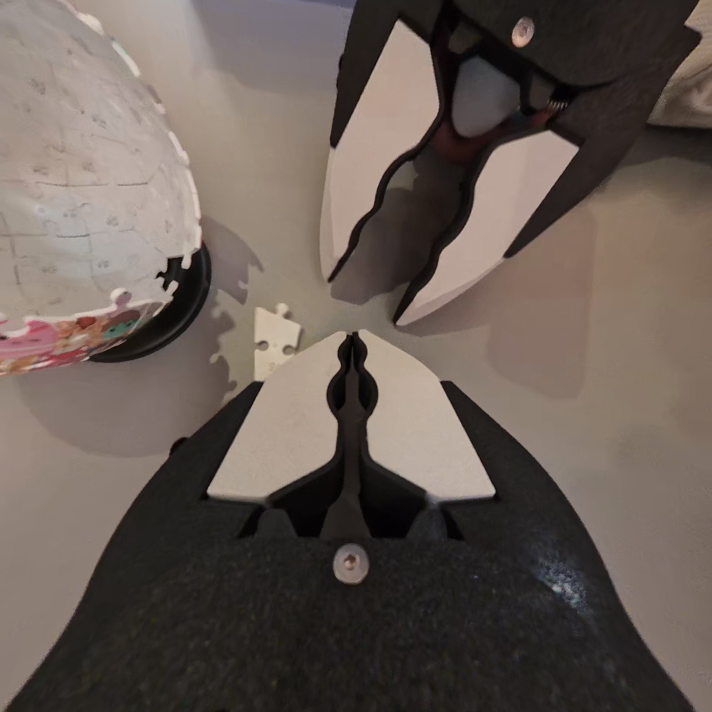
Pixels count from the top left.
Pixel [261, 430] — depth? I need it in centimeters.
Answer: roughly 7.8 centimeters
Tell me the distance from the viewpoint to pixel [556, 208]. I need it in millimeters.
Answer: roughly 109 millimeters
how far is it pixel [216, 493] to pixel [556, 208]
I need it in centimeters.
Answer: roughly 14.0 centimeters
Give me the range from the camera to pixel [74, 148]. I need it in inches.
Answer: roughly 5.6 inches
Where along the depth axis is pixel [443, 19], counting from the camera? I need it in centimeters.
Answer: roughly 9.9 centimeters
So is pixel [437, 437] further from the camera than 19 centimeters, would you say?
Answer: no
